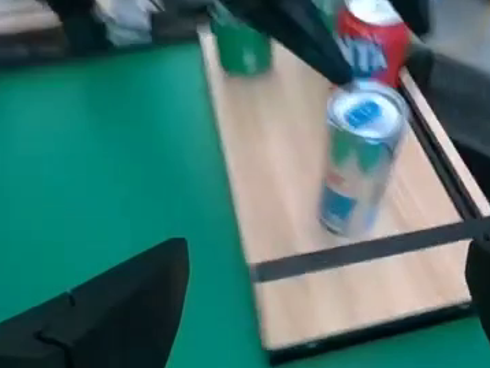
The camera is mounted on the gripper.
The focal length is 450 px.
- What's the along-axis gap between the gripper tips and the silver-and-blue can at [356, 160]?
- 19.4 cm
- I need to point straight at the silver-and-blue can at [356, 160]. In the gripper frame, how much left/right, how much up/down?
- right: 3.5 cm / down: 3.7 cm
